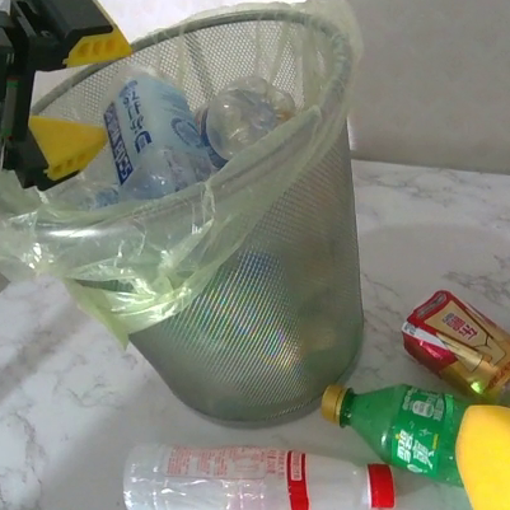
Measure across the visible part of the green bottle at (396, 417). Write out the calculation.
Real span ≈ 5.7 cm
Edges: (387, 461), (404, 384)
Apparent span = √((404 − 387)² + (461 − 384)²) = 79 px
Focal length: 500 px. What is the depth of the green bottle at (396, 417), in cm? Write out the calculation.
Distance = focal length × real span ÷ apparent span = 500 × 5.7 ÷ 79 = 36.1 cm
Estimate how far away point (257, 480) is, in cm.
37.0
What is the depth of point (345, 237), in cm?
36.9
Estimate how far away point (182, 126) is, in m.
0.36
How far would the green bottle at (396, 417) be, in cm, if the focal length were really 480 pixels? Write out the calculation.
Distance = focal length × real span ÷ apparent span = 480 × 5.7 ÷ 79 = 34.6 cm
